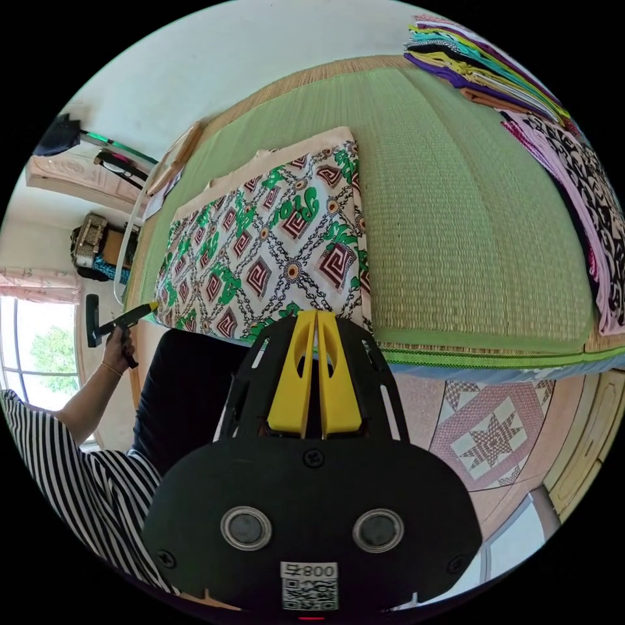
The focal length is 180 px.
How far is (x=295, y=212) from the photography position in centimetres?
23.2

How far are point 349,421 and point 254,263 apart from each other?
0.251 metres

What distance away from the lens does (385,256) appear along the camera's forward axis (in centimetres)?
19.0

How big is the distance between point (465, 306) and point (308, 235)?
0.656 ft

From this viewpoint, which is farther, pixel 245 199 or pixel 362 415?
pixel 245 199

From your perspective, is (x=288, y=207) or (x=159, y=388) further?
(x=159, y=388)

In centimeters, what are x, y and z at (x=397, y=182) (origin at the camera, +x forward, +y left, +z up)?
(18.7, -11.0, 17.8)

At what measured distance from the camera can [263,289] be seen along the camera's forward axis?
9.54 inches

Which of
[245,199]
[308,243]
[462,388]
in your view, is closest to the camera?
[308,243]

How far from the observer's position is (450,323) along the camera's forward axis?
0.154 m

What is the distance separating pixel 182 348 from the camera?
40.5 centimetres

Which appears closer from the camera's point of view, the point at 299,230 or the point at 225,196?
the point at 299,230

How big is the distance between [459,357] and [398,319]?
0.254 feet

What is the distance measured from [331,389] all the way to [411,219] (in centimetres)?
21.0

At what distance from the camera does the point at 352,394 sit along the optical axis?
0.070 meters

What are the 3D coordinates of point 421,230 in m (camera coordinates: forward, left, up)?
(0.174, -0.123, 0.100)

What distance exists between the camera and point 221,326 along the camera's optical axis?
0.892 feet

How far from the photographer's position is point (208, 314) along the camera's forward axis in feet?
0.961

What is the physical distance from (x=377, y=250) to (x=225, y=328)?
0.244 metres

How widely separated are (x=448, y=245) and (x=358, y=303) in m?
0.124

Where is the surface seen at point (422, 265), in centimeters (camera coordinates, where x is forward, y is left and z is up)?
(17.2, -11.7, 5.6)

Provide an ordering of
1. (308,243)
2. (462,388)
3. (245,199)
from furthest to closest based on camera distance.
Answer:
(462,388) → (245,199) → (308,243)

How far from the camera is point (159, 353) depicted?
1.281 ft
